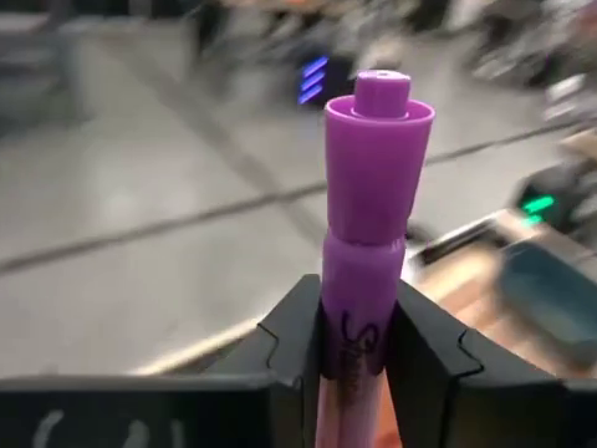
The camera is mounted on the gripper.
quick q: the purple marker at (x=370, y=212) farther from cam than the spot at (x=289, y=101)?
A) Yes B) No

B) No

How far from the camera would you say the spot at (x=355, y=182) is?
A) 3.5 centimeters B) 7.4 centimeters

B) 7.4 centimeters

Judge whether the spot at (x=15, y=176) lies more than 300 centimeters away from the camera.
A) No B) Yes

A) No

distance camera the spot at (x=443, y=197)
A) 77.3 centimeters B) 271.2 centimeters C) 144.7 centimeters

B) 271.2 centimeters

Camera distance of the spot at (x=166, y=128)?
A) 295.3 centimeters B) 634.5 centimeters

A) 295.3 centimeters

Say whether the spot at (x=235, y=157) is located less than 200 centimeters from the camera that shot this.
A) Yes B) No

B) No

